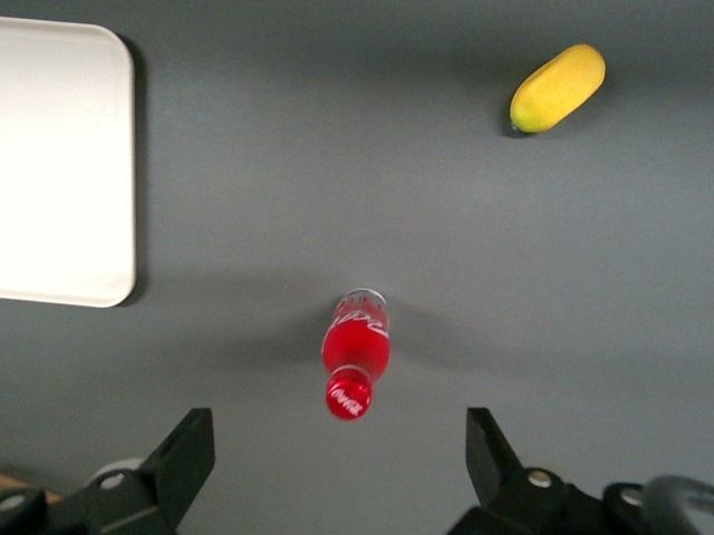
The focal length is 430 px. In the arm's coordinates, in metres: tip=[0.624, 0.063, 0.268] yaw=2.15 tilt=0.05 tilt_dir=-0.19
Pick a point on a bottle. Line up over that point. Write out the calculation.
Bottle: pixel (355, 344)
Going straight down, the gripper lands at: (362, 277)
Offset right in the picture ≈ 0.000 m
Offset up in the picture ≈ -0.022 m
Picture right, in the arm's axes = (cos(yaw), sin(yaw)) = (cos(2.15), sin(2.15)) = (-0.547, 0.837)
Picture up, in the arm's axes = (-sin(yaw), cos(yaw)) = (-0.837, -0.547)
Move = offset right · picture right + offset up · picture up = 0.000 · (-0.547, 0.837) + (-0.022) · (-0.837, -0.547) = (0.018, 0.012) m
New position = tip + move = (0.624, 0.063) + (0.018, 0.012) = (0.642, 0.075) m
Length of the move = √(0.018² + 0.012²) = 0.022 m
Lined up to begin with (within 0.02 m)? 0.022 ≥ 0.02, so no
